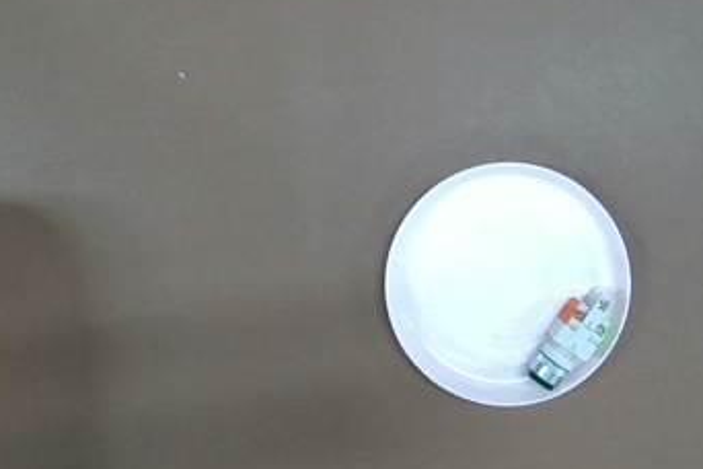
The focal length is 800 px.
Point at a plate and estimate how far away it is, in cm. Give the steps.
Position in the image: (508, 239)
Endpoints: (385, 284), (630, 284)
Apparent span = 630 - 385 = 245 px
True span ≈ 18.4 cm
Depth = focal length × true span / apparent span = 800 × 18.4 / 245 = 60.1 cm
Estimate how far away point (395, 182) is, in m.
0.62
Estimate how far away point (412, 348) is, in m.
0.61
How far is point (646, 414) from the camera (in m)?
0.62
